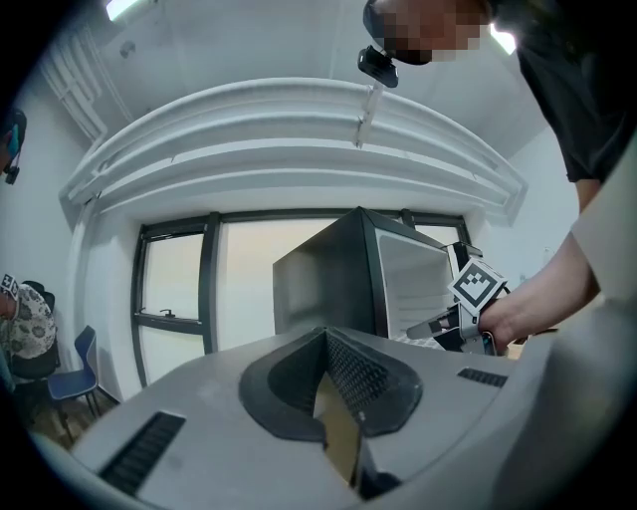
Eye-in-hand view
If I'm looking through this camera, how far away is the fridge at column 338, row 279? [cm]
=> 17.6 cm
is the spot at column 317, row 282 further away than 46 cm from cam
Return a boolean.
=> False
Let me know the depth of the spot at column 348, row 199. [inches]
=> 43.1 in
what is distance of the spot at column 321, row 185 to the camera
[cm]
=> 92.6 cm
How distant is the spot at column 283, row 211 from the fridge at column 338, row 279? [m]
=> 1.082 m
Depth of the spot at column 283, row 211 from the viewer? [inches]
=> 44.9 in
